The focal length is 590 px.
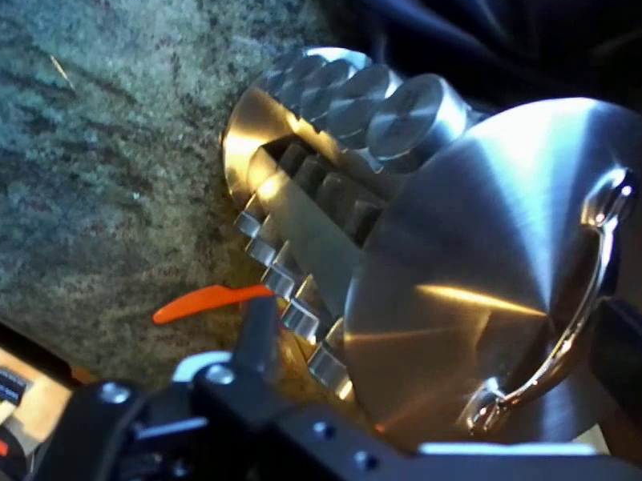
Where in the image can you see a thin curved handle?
(598,290)

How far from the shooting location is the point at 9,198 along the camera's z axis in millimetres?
501

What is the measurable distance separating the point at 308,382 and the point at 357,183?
0.421m

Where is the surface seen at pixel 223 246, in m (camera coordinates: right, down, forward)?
(-0.095, 0.006, 0.570)

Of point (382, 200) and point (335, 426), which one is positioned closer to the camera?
point (335, 426)

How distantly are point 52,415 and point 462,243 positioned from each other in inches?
21.70

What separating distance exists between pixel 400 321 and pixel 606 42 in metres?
0.283

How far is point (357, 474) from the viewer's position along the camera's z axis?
8.1 cm

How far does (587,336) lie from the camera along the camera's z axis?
0.248m

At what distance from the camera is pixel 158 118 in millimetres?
513

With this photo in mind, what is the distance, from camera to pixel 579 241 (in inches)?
9.98

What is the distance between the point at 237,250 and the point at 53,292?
0.172 metres

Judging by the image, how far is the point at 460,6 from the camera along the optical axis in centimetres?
47.0

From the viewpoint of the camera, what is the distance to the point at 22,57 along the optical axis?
1.537 ft

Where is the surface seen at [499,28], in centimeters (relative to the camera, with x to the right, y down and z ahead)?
(14.1, -16.7, 46.8)

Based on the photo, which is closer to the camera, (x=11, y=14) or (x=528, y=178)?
(x=528, y=178)

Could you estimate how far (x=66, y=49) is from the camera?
47.5 centimetres
